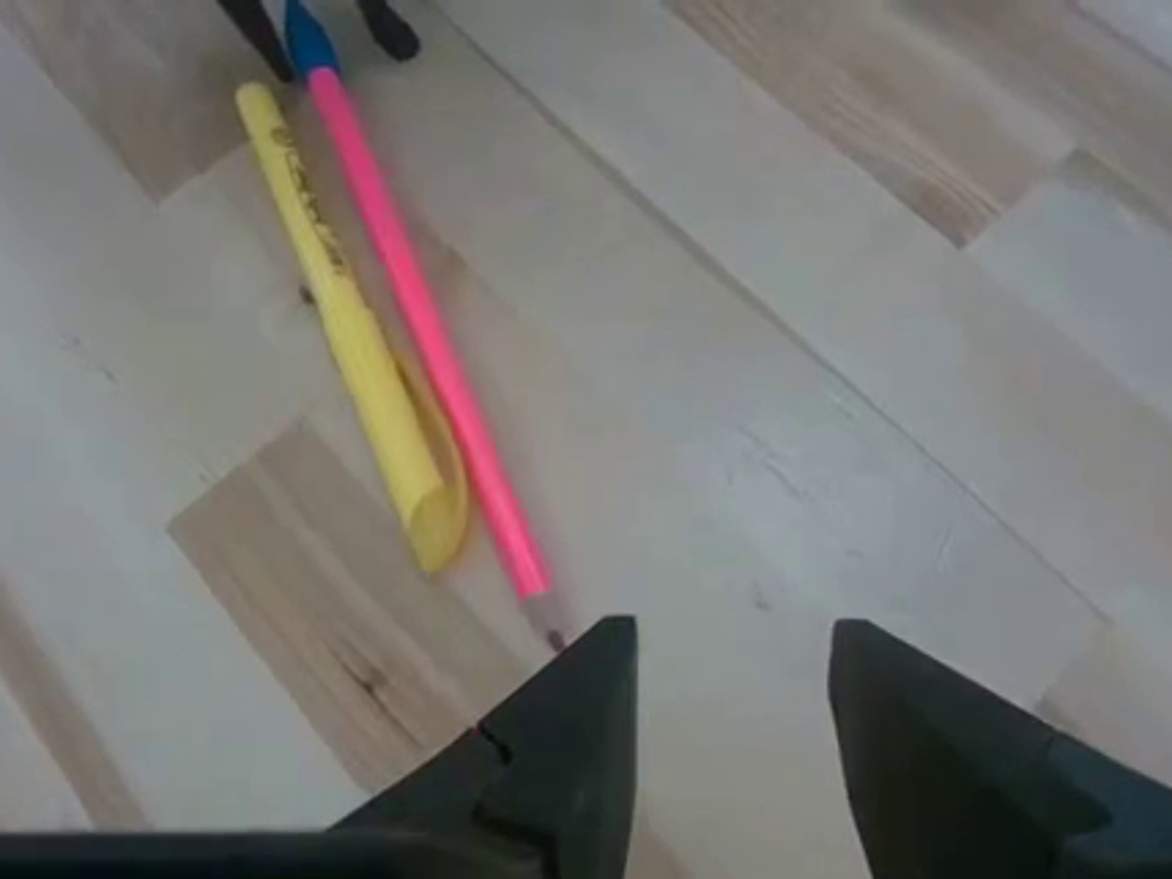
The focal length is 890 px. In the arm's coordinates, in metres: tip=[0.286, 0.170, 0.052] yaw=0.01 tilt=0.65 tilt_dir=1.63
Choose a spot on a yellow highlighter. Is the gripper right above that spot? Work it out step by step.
Yellow highlighter: pixel (390, 395)
Where the gripper would land: (714, 692)
Error right in the picture ≈ -0.070 m
Error up in the picture ≈ 0.063 m
Picture right, in the arm's axes = (cos(yaw), sin(yaw)) = (cos(0.01), sin(0.01)) = (1.000, 0.010)
Picture up, in the arm's axes = (-sin(yaw), cos(yaw)) = (-0.010, 1.000)
Move = error right · picture right + error up · picture up = -0.070 · (1.000, 0.010) + 0.063 · (-0.010, 1.000) = (-0.071, 0.062) m
Target = tip + move = (0.286, 0.170) + (-0.071, 0.062) = (0.215, 0.232) m
Length of the move = √((-0.071)² + 0.062²) = 0.094 m
Lined up (within 0.02 m)? 0.094 ≥ 0.02, so no
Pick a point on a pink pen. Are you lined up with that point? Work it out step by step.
Pink pen: pixel (444, 381)
Where the gripper would land: (714, 692)
Error right in the picture ≈ -0.060 m
Error up in the picture ≈ 0.069 m
Picture right, in the arm's axes = (cos(yaw), sin(yaw)) = (cos(0.01), sin(0.01)) = (1.000, 0.010)
Picture up, in the arm's axes = (-sin(yaw), cos(yaw)) = (-0.010, 1.000)
Move = error right · picture right + error up · picture up = -0.060 · (1.000, 0.010) + 0.069 · (-0.010, 1.000) = (-0.061, 0.068) m
Target = tip + move = (0.286, 0.170) + (-0.061, 0.068) = (0.225, 0.238) m
Length of the move = √((-0.061)² + 0.068²) = 0.091 m
Lined up (within 0.02 m)? 0.091 ≥ 0.02, so no
